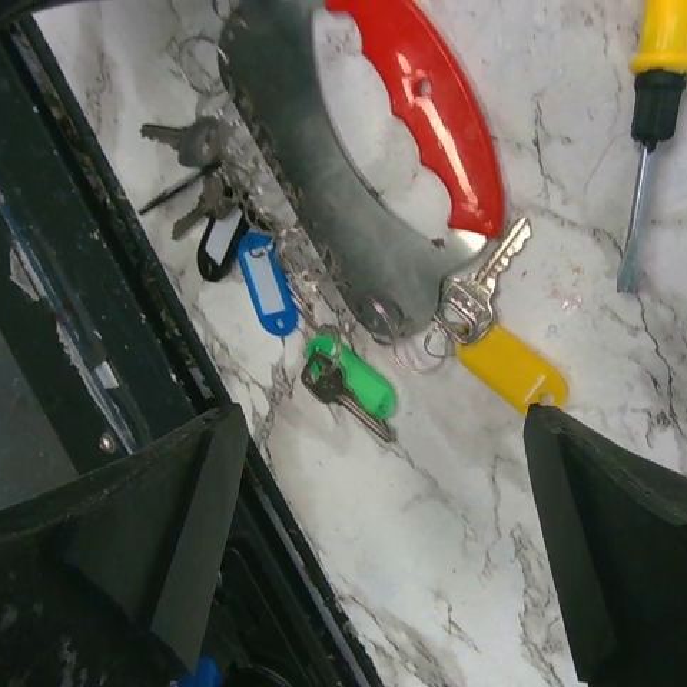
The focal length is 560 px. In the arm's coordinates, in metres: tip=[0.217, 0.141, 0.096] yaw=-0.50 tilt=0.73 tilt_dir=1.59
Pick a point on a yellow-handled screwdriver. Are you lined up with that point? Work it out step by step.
Yellow-handled screwdriver: pixel (664, 60)
Going straight down, the gripper lands at: (476, 347)
Offset right in the picture ≈ 0.060 m
Offset up in the picture ≈ 0.095 m
Picture right, in the arm's axes = (cos(yaw), sin(yaw)) = (cos(-0.50), sin(-0.50)) = (0.878, -0.479)
Picture up, in the arm's axes = (-sin(yaw), cos(yaw)) = (0.479, 0.878)
Move = offset right × picture right + offset up × picture up = 0.060 × (0.878, -0.479) + 0.095 × (0.479, 0.878) = (0.098, 0.055) m
Target = tip + move = (0.217, 0.141) + (0.098, 0.055) = (0.315, 0.196) m
Distance to move = √(0.098² + 0.055²) = 0.112 m
Lined up (within 0.02 m)? 0.112 ≥ 0.02, so no
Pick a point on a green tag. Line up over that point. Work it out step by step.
Green tag: pixel (375, 394)
Going straight down, the gripper lands at: (476, 347)
Offset right in the picture ≈ -0.047 m
Offset up in the picture ≈ -0.025 m
Picture right, in the arm's axes = (cos(yaw), sin(yaw)) = (cos(-0.50), sin(-0.50)) = (0.878, -0.479)
Picture up, in the arm's axes = (-sin(yaw), cos(yaw)) = (0.479, 0.878)
Move = offset right × picture right + offset up × picture up = -0.047 × (0.878, -0.479) + (-0.025) × (0.479, 0.878) = (-0.053, 0.001) m
Target = tip + move = (0.217, 0.141) + (-0.053, 0.001) = (0.164, 0.142) m
Distance to move = √((-0.053)² + 0.001²) = 0.053 m
Lined up before the move (within 0.02 m)? 0.053 ≥ 0.02, so no
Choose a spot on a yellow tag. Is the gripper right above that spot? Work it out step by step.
Yellow tag: pixel (500, 358)
Going straight down, the gripper lands at: (476, 347)
Offset right in the picture ≈ 0.009 m
Offset up in the picture ≈ -0.003 m
Picture right, in the arm's axes = (cos(yaw), sin(yaw)) = (cos(-0.50), sin(-0.50)) = (0.878, -0.479)
Picture up, in the arm's axes = (-sin(yaw), cos(yaw)) = (0.479, 0.878)
Move = offset right × picture right + offset up × picture up = 0.009 × (0.878, -0.479) + (-0.003) × (0.479, 0.878) = (0.006, -0.007) m
Target = tip + move = (0.217, 0.141) + (0.006, -0.007) = (0.223, 0.134) m
Distance to move = √(0.006² + (-0.007)²) = 0.009 m
Lined up (within 0.02 m)? 0.009 < 0.02, so yes
